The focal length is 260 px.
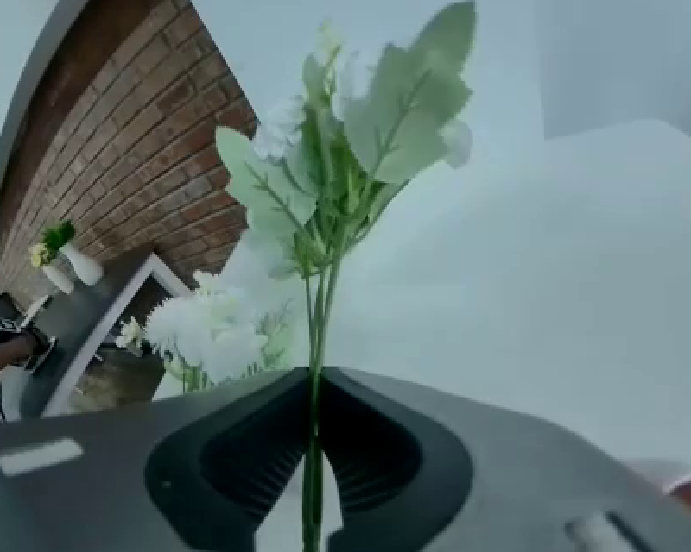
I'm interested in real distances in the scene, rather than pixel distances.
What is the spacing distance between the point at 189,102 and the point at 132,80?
0.598ft

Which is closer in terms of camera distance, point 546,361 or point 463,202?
point 546,361

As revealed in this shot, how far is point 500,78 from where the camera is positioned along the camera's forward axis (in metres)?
0.27

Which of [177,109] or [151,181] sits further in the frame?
[151,181]

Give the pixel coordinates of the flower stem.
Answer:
[320, 297]

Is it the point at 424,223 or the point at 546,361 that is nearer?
the point at 546,361

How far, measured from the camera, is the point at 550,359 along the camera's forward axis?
0.564 ft

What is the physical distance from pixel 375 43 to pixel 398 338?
350 mm

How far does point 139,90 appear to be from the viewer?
43.6cm

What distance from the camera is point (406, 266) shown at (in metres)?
0.29

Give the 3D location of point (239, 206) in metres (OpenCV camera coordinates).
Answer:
(-0.300, -0.195, 0.683)

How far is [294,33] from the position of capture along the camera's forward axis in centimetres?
25.0

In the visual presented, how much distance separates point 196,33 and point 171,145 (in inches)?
11.63

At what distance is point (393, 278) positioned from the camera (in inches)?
11.36

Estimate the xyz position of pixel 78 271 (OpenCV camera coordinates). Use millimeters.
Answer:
(-1050, 15, 742)

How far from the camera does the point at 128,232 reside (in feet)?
2.57

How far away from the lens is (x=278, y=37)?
0.25m

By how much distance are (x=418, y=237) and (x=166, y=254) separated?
926 mm
